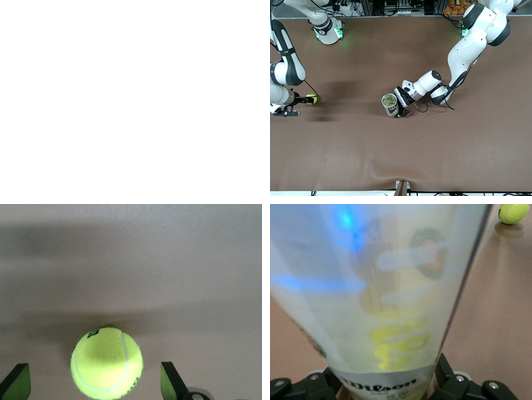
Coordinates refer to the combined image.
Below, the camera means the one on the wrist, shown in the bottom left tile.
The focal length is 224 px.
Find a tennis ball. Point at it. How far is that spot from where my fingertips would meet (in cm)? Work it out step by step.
Where the fingertips would meet: pixel (95, 367), depth ~ 16.4 cm
Tennis ball: pixel (106, 362), depth ~ 18.5 cm
Forward = object depth - fingertip depth = 18.5 - 16.4 = 2.1 cm
Right of the fingertips ~ 0.7 cm
Down from the fingertips ~ 0.4 cm
Total distance = sqrt(forward**2 + right**2 + down**2) = sqrt(2.1**2 + 0.7**2 + 0.4**2) = 2.2 cm
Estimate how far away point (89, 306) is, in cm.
22.5
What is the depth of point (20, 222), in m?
0.20
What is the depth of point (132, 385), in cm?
19.0
